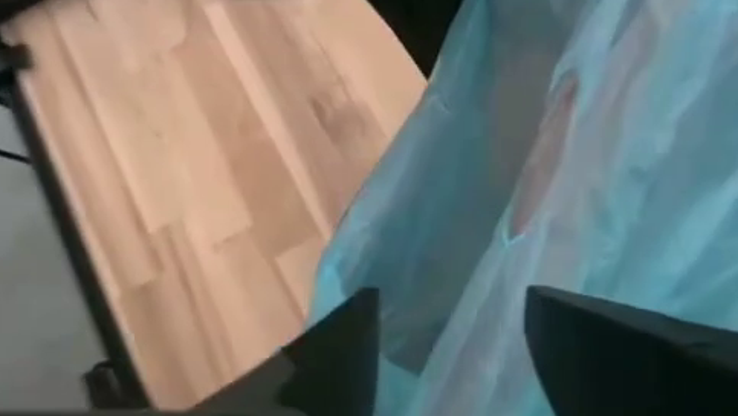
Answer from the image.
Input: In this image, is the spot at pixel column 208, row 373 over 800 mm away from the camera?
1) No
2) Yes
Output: 1
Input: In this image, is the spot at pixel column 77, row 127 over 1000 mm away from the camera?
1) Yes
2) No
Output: 2
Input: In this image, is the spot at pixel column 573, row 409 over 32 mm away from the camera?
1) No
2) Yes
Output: 2
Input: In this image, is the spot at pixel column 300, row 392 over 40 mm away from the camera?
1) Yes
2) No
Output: 1
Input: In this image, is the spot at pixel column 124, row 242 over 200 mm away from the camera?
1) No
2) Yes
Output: 2
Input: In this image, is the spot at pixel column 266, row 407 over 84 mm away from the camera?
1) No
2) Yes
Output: 1
